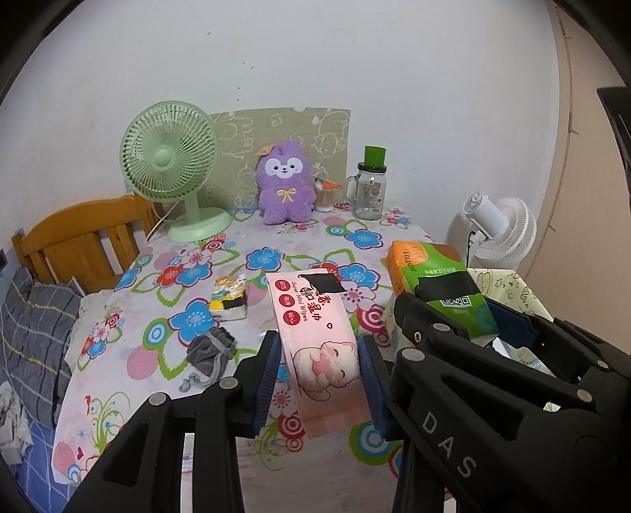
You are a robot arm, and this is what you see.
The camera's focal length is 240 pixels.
(1) Which one is more distant from the lens: pixel (114,294) or pixel (276,135)? Tell me briefly.
Solution: Pixel (276,135) sits farther back.
(2) Is pixel (216,277) less than 0.3 metres from the camera? (yes/no)
Solution: No.
(3) Estimate the camera's range to pixel (484,137). Report lengths in m. Tell me briefly.
Solution: About 0.621 metres.
(4) Am I right that pixel (406,244) is closer to the camera than pixel (129,195), or not? (yes/no)
Solution: Yes.
(5) Where along the depth axis is pixel (182,123), counting from the camera? Report lengths in m. Tell me briefly.
Solution: Roughly 0.325 metres.
(6) Estimate the true distance between pixel (114,294) and pixel (484,137). Report lengths in m. Tell me briefly.
Solution: 1.165 metres
